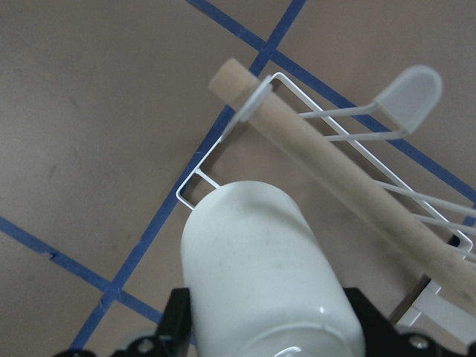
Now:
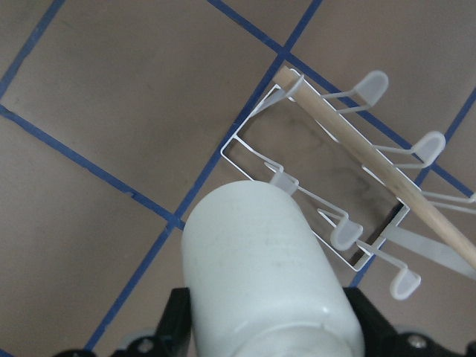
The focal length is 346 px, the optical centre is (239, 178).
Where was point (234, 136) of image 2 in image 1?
[196, 170]
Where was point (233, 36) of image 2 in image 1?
[194, 28]
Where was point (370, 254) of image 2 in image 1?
hidden
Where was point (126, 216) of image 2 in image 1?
[42, 287]
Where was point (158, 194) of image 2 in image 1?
[88, 254]
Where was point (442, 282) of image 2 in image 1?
out of view
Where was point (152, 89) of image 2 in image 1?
[79, 105]
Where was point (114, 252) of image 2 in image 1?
[28, 338]
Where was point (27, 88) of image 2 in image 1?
out of view
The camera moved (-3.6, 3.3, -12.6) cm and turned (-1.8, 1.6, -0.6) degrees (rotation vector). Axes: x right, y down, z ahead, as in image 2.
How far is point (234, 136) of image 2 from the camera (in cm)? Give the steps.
In image 1: (196, 170)
Lens distortion: small
Without the rotation = (196, 170) rotated by (1.8, -1.6, 0.6) degrees = (186, 159)
Disparity in x = 186 - 234 = -48 px
Pixels from centre = 186 - 239 = -53 px
Depth = (focal length · move right - pixels from centre · move ahead) / disparity = (346 · (-3.6) - (-53) · (-12.6)) / (-48) = (-1245.6 - 667.8) / (-48) = -1913.4 / (-48) = 39.9 cm
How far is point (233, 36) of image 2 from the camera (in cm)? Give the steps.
In image 1: (194, 28)
Lens distortion: small
Without the rotation = (194, 28) rotated by (1.8, -1.6, 0.6) degrees = (185, 14)
Disparity in x = 185 - 233 = -48 px
Pixels from centre = 185 - 239 = -54 px
Depth = (focal length · move right - pixels from centre · move ahead) / disparity = (346 · (-3.6) - (-54) · (-12.6)) / (-48) = (-1245.6 - 680.4) / (-48) = -1926 / (-48) = 40.1 cm
